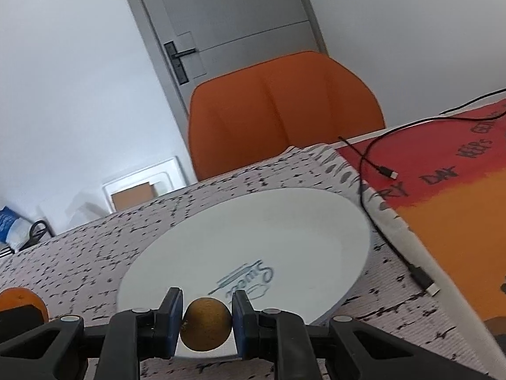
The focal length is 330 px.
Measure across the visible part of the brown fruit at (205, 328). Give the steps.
Real span ≈ 2.2 cm
Endpoints: (199, 351), (214, 298)
Span in the image = √((214 - 199)² + (351 - 298)²) = 55 px
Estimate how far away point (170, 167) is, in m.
1.745
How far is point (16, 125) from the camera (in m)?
1.651
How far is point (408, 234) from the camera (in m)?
0.225
